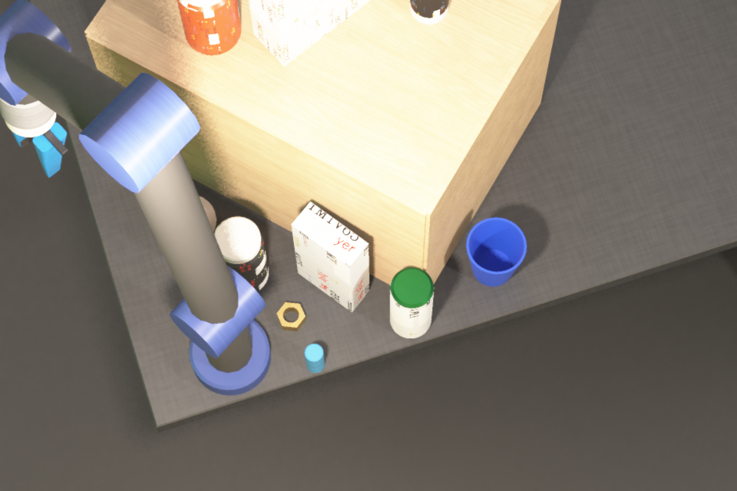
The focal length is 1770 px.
**What's the range from the camera to the cup at (495, 250) in meters? Use a full sentence.**
The range from the camera to the cup at (495, 250) is 2.30m.

**camera to the can at (411, 302) distance pls
Use meters. Use a full sentence.**
Looking through the camera, the can at (411, 302) is about 2.14m away.

**What's the camera-distance offset of point (109, 482) beyond the nut at (288, 308) in meters? Use a full sentence.**
The depth offset of point (109, 482) relative to the nut at (288, 308) is 0.77m.

**I need to know if point (404, 285) is closer than 1m to the camera.**
No.

**Distance from the nut at (288, 308) to the can at (411, 302) in meters? Use a full sentence.**
The distance of the can at (411, 302) from the nut at (288, 308) is about 0.20m.

**Which is farther from the spot the photo was taken from, point (134, 424) or the jar at (243, 249)? Use a full sentence.**
Given point (134, 424) and the jar at (243, 249), the farther one from the lens is point (134, 424).

**Depth of point (256, 190) from the viewer in meters? Use a full sentence.**
From the lens, point (256, 190) is about 2.25m away.

